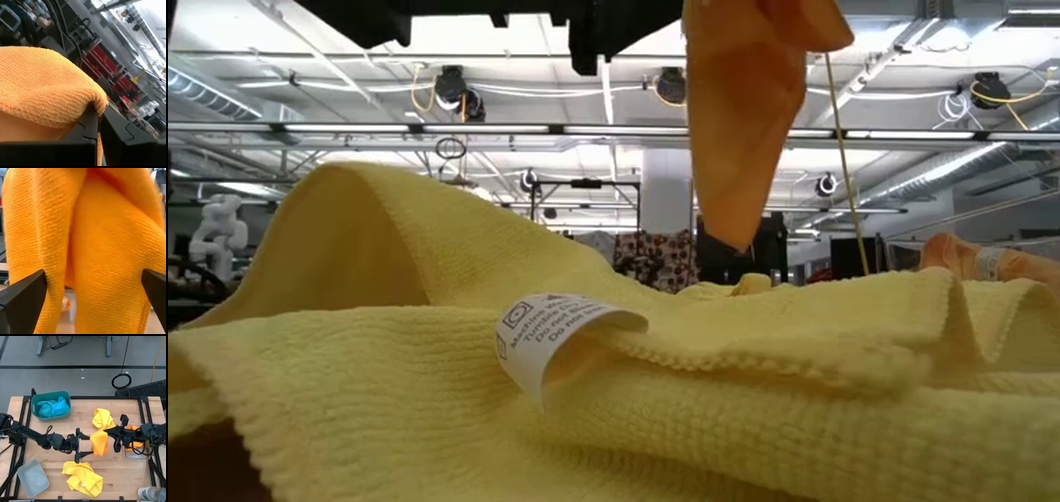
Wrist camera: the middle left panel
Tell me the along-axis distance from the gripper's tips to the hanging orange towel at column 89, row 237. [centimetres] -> 0.9
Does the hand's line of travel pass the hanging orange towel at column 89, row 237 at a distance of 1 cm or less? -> no
